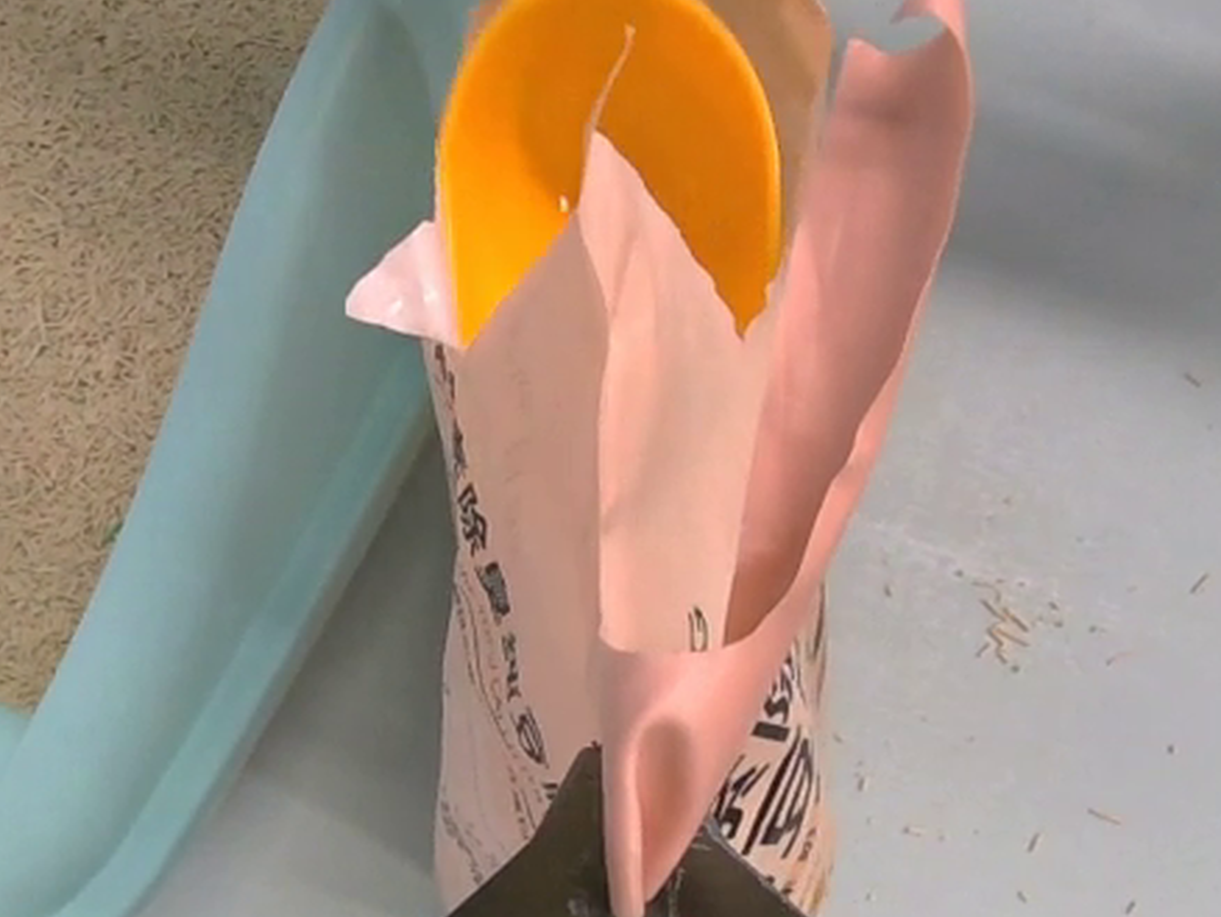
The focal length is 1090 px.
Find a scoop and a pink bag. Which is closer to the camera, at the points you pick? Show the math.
Scoop: at (681, 110), depth: about 18.7 cm
Pink bag: at (656, 466), depth: about 13.1 cm
Comparison: 13.1 < 18.7
Closer to the camera: pink bag
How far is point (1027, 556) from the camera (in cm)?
39.8
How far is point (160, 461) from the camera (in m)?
0.269
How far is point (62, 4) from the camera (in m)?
0.427
